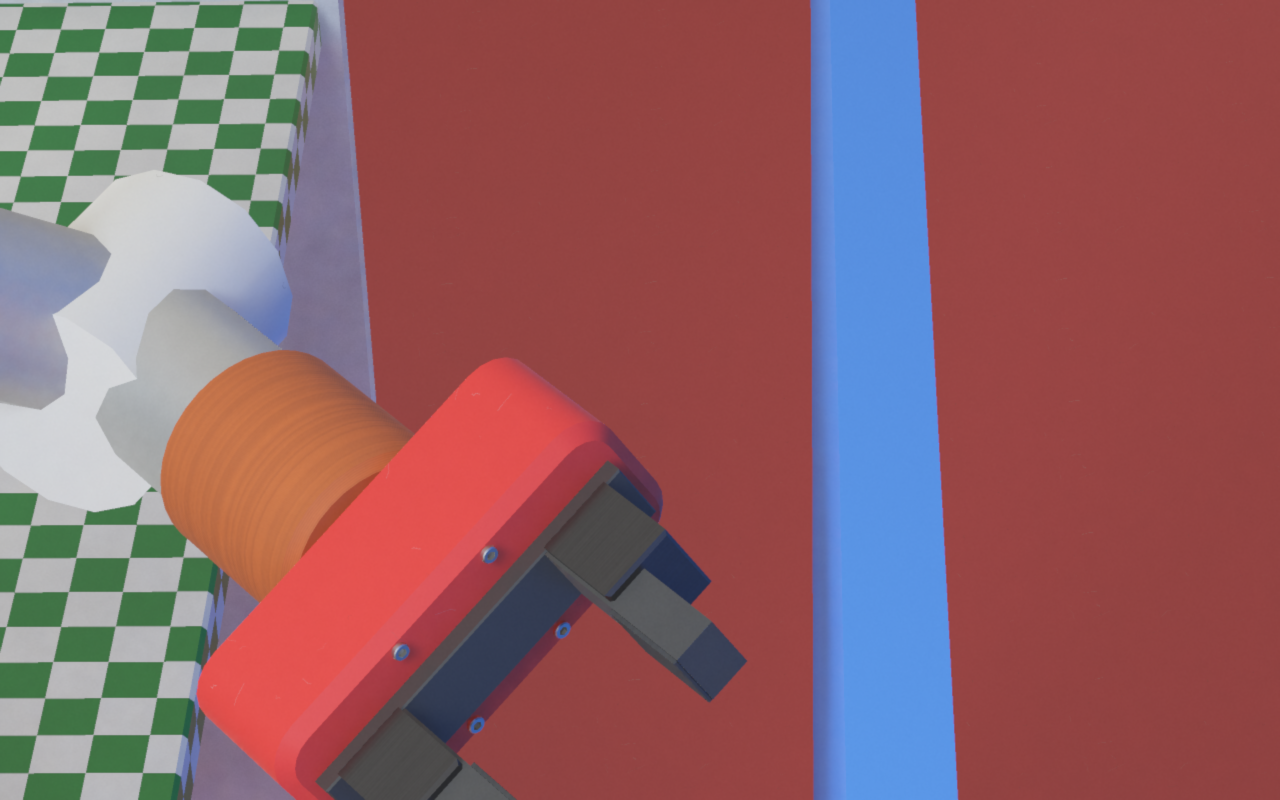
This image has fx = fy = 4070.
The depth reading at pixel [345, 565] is 107 centimeters.
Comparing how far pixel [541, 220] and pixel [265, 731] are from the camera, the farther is pixel [541, 220].
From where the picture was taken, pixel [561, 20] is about 338 centimeters away.
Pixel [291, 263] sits 209 centimeters from the camera.
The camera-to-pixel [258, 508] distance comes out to 109 centimeters.
